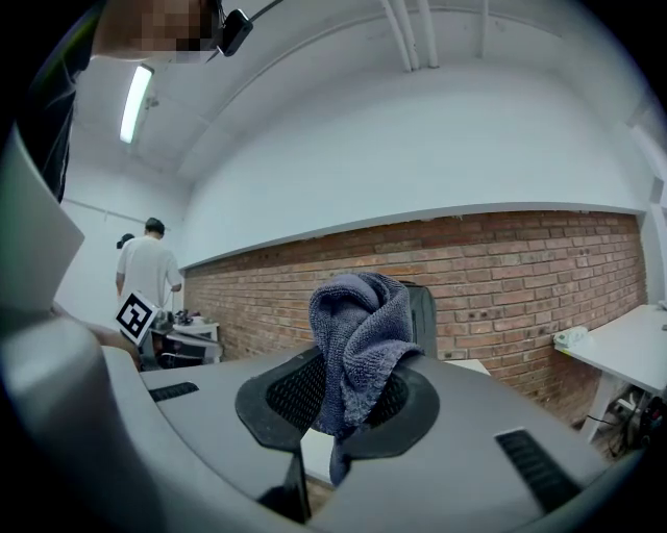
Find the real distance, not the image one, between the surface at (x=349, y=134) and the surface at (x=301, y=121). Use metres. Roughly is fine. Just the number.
0.59
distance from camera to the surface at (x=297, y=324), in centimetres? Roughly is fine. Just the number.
94
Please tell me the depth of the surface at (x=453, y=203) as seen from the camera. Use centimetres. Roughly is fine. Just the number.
54
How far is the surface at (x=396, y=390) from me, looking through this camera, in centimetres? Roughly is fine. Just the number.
6
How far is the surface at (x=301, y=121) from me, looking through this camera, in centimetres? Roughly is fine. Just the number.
103
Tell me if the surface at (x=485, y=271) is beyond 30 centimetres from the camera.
yes
